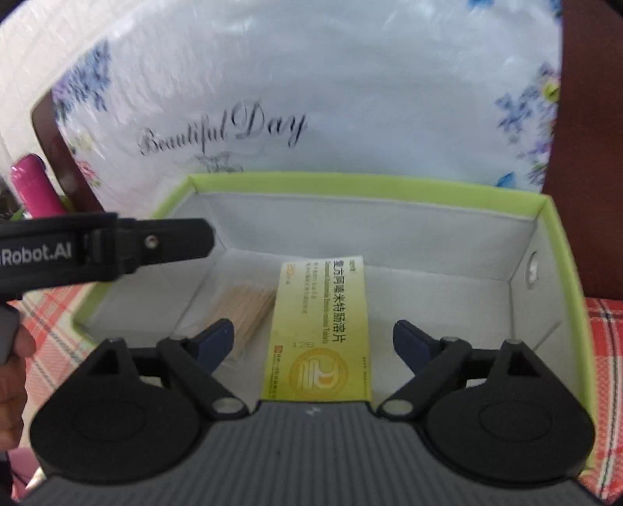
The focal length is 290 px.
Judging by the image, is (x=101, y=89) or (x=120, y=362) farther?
(x=101, y=89)

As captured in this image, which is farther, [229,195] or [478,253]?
[229,195]

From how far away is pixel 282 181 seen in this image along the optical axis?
0.643ft

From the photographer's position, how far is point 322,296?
0.661 feet

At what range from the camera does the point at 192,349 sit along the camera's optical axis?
90 millimetres

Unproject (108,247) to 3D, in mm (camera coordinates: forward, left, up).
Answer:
(73, 63, 2)

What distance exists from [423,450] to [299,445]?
0.077ft

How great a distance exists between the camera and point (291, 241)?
9.26 inches

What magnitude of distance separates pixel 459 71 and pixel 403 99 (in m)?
0.036

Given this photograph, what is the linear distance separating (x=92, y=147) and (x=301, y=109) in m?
0.260

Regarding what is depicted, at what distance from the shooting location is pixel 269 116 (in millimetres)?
171

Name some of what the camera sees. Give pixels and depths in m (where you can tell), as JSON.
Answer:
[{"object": "green open box", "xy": [561, 249], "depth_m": 0.113}, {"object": "pink bottle", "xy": [33, 185]}, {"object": "yellow-green medicine box", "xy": [321, 334], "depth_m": 0.180}]

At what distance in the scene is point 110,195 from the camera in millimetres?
295

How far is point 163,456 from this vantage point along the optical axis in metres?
0.037

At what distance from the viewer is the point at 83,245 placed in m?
0.066

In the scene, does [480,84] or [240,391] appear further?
[240,391]

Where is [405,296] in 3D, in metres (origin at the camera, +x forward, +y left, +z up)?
(0.207, -0.069, -0.032)

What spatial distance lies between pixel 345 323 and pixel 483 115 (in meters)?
0.152
